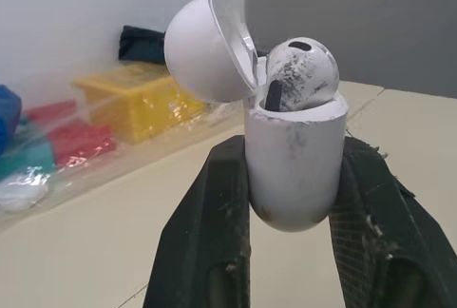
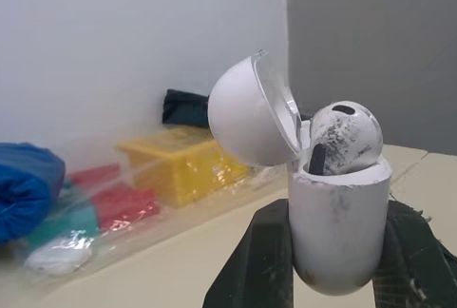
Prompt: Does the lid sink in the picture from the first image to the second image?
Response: yes

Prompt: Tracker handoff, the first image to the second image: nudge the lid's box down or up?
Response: down

